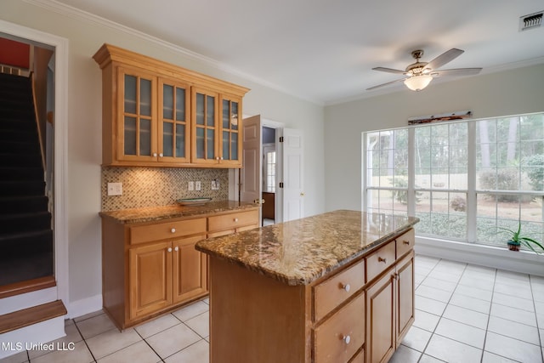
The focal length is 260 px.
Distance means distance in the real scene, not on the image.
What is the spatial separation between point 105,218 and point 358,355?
2278 mm

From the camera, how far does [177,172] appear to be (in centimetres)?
299

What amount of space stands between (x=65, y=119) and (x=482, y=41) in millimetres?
4308

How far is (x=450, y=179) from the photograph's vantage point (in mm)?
4062

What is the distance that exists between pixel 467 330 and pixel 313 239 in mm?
1846

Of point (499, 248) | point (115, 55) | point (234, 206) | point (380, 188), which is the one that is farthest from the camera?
point (380, 188)

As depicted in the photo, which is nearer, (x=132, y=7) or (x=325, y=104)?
(x=132, y=7)

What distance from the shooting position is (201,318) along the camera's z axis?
232 cm

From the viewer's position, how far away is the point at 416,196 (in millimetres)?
4363

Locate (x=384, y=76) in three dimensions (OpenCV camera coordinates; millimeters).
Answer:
(1684, -1576, 3855)

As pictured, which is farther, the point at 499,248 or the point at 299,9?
the point at 499,248

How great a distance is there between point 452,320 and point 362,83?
3.43 metres

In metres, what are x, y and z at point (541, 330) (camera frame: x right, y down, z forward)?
(2.25, 1.24, 2.16)

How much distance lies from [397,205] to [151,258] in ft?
13.3

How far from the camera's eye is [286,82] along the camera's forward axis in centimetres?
418

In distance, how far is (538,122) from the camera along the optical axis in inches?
135

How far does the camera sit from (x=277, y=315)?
1.01m

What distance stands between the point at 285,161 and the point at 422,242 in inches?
102

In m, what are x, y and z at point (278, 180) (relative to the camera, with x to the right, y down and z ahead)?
(0.11, -0.01, 4.32)

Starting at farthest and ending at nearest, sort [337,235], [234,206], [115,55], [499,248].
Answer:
[499,248] → [234,206] → [115,55] → [337,235]

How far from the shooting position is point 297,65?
11.6ft

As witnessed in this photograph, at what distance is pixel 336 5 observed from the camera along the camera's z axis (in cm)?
225

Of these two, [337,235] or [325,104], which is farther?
[325,104]
